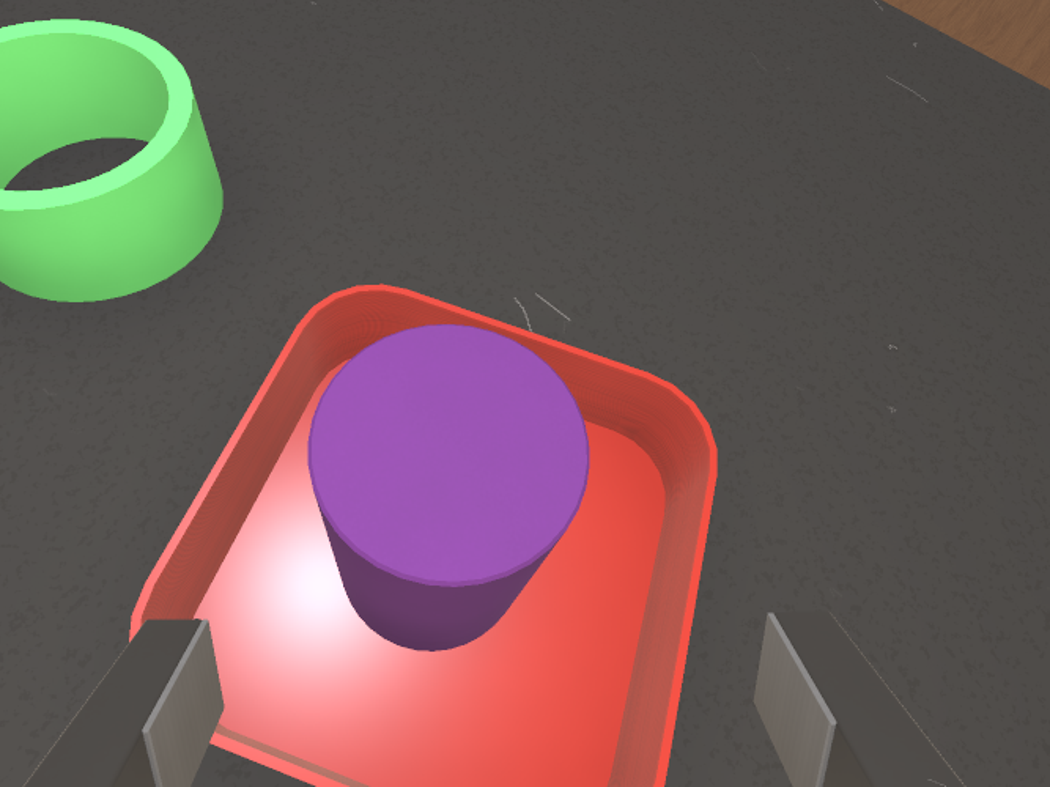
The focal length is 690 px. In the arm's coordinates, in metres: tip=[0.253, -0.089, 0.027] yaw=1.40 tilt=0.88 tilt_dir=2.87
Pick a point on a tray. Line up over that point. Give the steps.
Tray: at (498, 691)
Spot straight below the gripper: (452, 699)
Error right in the picture ≈ 0.013 m
Error up in the picture ≈ 0.001 m
Picture right, in the arm's axes = (cos(yaw), sin(yaw)) = (cos(1.40), sin(1.40)) = (0.170, 0.985)
Picture up, in the arm's axes = (-sin(yaw), cos(yaw)) = (-0.985, 0.170)
Move = error right * picture right + error up * picture up = 0.013 * (0.170, 0.985) + 0.001 * (-0.985, 0.170) = (0.001, 0.013) m
Goal = tip + move = (0.253, -0.089) + (0.001, 0.013) = (0.254, -0.076) m
Length of the move = sqrt(0.001^2 + 0.013^2) = 0.013 m
Lined up before moving (within 0.02 m)? 0.013 < 0.02, so yes
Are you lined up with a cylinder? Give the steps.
Cylinder: at (444, 479)
Spot straight below the gripper: (452, 699)
Error right in the picture ≈ -0.009 m
Error up in the picture ≈ 0.032 m
Picture right, in the arm's axes = (cos(yaw), sin(yaw)) = (cos(1.40), sin(1.40)) = (0.170, 0.985)
Picture up, in the arm's axes = (-sin(yaw), cos(yaw)) = (-0.985, 0.170)
Move = error right * picture right + error up * picture up = -0.009 * (0.170, 0.985) + 0.032 * (-0.985, 0.170) = (-0.033, -0.003) m
Goal = tip + move = (0.253, -0.089) + (-0.033, -0.003) = (0.220, -0.092) m
Length of the move = sqrt((-0.033)^2 + (-0.003)^2) = 0.033 m
Lined up (within 0.02 m)? 0.033 >= 0.02, so no
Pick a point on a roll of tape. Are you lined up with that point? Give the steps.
Roll of tape: at (48, 109)
Spot straight below the gripper: (452, 699)
Error right in the picture ≈ -0.161 m
Error up in the picture ≈ 0.206 m
Picture right, in the arm's axes = (cos(yaw), sin(yaw)) = (cos(1.40), sin(1.40)) = (0.170, 0.985)
Picture up, in the arm's axes = (-sin(yaw), cos(yaw)) = (-0.985, 0.170)
Move = error right * picture right + error up * picture up = -0.161 * (0.170, 0.985) + 0.206 * (-0.985, 0.170) = (-0.230, -0.124) m
Goal = tip + move = (0.253, -0.089) + (-0.230, -0.124) = (0.023, -0.213) m
Length of the move = sqrt((-0.230)^2 + (-0.124)^2) = 0.261 m
Lined up (within 0.02 m)? 0.261 >= 0.02, so no
